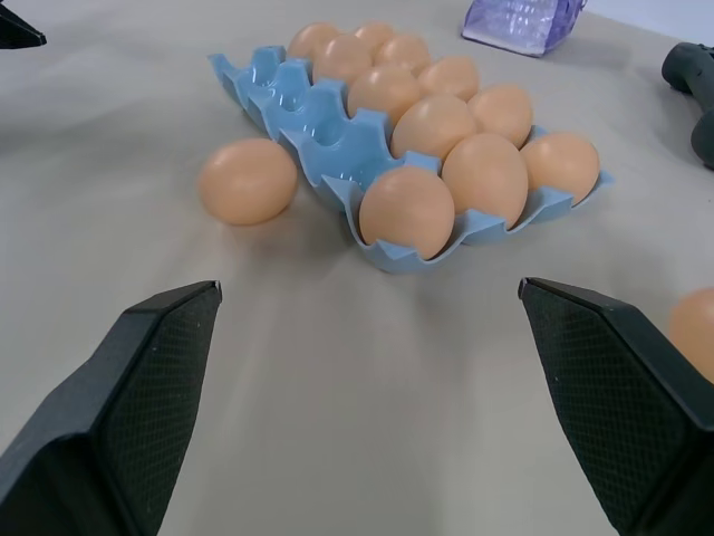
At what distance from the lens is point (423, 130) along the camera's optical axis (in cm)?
23.6

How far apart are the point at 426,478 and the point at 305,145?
16.9cm

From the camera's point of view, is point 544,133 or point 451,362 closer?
point 451,362

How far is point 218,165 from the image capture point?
0.215 meters

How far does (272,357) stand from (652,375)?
0.135 meters

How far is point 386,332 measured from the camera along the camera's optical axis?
0.612ft

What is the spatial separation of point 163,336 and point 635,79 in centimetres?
54.3

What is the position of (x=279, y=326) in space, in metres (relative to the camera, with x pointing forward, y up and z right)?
(0.185, -0.025, -0.030)

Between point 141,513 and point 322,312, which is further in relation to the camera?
point 322,312

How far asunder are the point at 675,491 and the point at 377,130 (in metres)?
0.219

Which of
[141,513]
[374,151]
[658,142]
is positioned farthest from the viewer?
[658,142]

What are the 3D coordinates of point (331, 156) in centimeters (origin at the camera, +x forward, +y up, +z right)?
(24.7, 6.1, -1.0)

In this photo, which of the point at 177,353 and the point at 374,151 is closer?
the point at 177,353

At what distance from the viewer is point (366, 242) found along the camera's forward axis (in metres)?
0.206

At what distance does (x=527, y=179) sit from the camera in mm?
217

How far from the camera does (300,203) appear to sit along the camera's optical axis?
25.2 centimetres

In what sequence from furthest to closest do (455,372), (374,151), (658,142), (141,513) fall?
(658,142)
(374,151)
(455,372)
(141,513)

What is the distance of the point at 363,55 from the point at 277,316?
0.210 m

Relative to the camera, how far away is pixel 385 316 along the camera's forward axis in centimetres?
19.3

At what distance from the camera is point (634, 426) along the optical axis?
64 millimetres

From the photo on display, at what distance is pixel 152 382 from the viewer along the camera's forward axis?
66 mm

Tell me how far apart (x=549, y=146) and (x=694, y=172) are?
0.155 m

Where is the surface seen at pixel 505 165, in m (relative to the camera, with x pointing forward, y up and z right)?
(0.214, 0.049, 0.076)
